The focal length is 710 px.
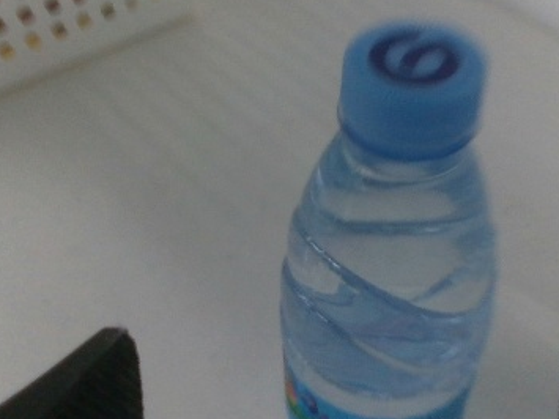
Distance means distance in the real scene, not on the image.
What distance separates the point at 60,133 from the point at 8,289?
0.346 feet

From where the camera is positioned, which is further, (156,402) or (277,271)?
(277,271)

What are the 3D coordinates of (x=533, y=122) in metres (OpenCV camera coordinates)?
(0.142, -0.049, 0.392)

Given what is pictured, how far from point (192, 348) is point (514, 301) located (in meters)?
0.141

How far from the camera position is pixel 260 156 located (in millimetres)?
381

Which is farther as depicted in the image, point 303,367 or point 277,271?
point 277,271

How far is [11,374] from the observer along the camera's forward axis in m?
0.297

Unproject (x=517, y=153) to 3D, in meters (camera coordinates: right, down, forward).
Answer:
(0.127, -0.030, 0.375)

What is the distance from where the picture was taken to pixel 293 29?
0.463 m

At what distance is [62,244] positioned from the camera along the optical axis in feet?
1.126

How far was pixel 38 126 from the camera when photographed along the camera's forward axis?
404 mm

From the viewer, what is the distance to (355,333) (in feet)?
0.664

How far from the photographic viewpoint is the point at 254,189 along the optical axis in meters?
0.364

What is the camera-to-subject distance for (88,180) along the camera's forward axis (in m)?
0.373

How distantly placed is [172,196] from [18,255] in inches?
3.00

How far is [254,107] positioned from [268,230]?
9.4cm

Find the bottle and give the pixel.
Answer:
(392, 268)

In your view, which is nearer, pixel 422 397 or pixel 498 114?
pixel 422 397
